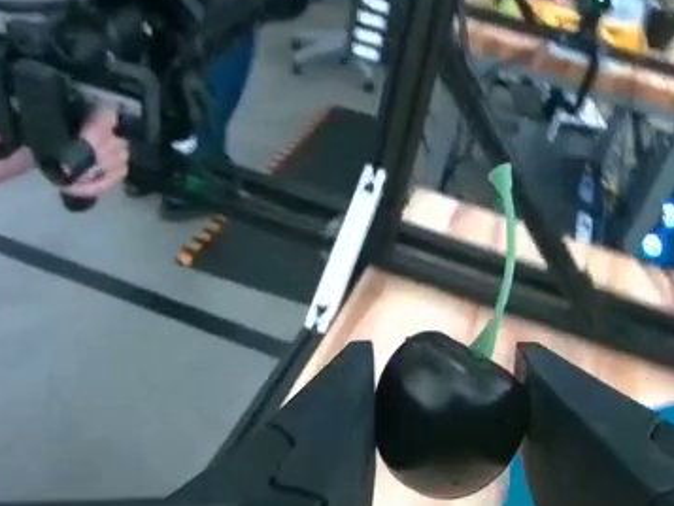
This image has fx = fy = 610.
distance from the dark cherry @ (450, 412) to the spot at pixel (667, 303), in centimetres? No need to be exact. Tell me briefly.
About 64 cm.
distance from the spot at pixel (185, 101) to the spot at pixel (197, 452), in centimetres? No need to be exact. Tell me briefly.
About 99 cm.
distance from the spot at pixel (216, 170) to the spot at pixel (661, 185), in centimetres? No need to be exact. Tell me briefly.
About 125 cm.
